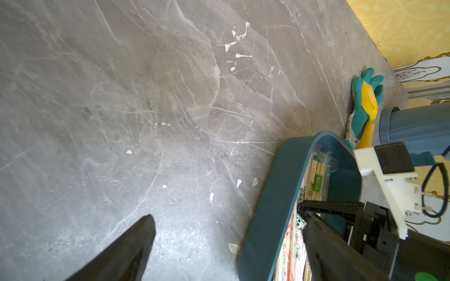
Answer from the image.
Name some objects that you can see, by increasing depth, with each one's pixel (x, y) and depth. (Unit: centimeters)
1. blue plastic bin: [260, 252]; 18.9 cm
2. white paint chip: [235, 249]; 21.9 cm
3. teal rubber glove: [357, 121]; 36.9 cm
4. yellow scraper: [369, 104]; 36.9 cm

